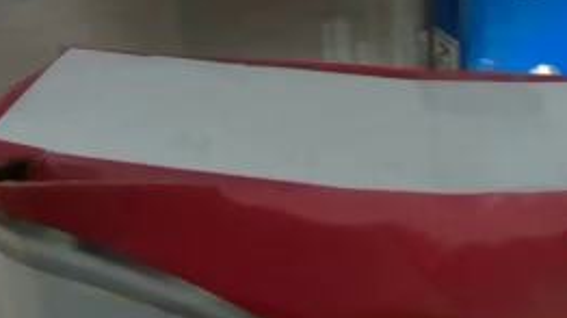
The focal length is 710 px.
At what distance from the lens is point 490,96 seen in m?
0.07

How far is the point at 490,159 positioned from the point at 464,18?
0.09m

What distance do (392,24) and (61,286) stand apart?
5.23 inches

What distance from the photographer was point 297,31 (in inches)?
6.90

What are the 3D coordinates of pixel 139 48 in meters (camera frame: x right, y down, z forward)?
(-0.035, -0.027, 0.176)

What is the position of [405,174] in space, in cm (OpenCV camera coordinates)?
(1.1, 0.1, 6.3)

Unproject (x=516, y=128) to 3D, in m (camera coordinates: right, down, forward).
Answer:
(0.023, -0.003, 0.069)

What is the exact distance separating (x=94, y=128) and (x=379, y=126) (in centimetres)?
2.7

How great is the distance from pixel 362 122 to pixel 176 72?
0.02 meters

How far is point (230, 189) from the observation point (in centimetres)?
5.9

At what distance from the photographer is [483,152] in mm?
66

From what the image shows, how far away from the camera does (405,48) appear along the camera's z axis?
177 mm

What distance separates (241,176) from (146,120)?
1.3 centimetres

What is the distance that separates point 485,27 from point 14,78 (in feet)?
0.38

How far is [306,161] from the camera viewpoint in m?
0.06

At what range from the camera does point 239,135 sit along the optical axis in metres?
0.07

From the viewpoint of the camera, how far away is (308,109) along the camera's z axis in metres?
0.07

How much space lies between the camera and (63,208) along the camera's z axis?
5.8 centimetres
